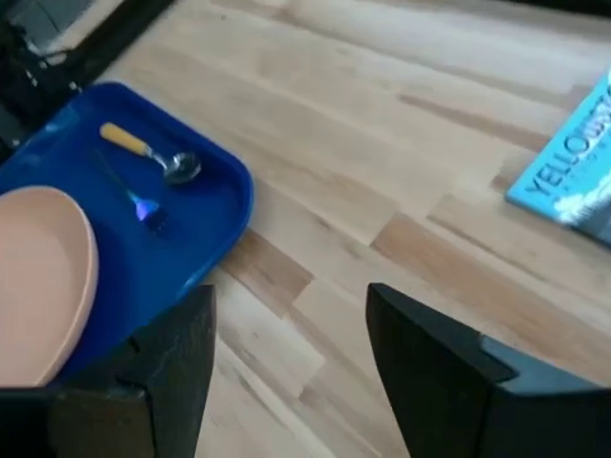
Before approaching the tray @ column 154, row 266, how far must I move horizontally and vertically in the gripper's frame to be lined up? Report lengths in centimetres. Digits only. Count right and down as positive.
(-11.1, 11.6)

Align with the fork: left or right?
left

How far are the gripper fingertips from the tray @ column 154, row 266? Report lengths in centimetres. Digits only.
30.7

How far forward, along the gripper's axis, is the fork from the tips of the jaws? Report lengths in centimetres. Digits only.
29.8

